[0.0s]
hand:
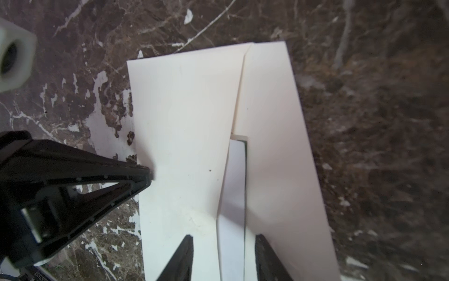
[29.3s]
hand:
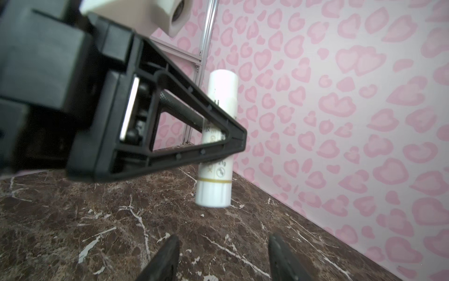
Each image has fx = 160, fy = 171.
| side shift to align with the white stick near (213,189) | Left: 0.5 cm. |
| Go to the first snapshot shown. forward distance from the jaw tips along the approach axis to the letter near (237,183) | 2.6 cm. |
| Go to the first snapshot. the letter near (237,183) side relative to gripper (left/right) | Right. |
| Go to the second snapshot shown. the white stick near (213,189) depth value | 10.0 cm. |
